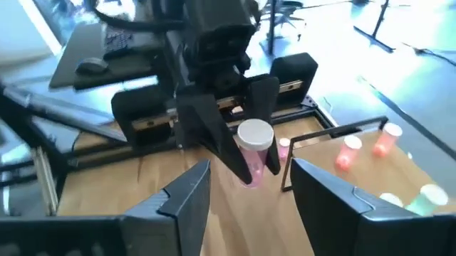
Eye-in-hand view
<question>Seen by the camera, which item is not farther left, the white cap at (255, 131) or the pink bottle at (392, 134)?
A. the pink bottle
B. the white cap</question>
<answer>A</answer>
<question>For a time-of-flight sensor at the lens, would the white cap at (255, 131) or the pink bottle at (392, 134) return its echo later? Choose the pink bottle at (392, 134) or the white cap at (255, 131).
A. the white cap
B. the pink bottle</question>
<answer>B</answer>
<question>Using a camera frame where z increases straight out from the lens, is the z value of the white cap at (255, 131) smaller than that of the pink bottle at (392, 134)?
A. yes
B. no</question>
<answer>A</answer>
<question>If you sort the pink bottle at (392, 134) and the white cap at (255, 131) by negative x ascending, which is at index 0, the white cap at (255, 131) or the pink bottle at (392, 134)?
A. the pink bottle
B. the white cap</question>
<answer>A</answer>
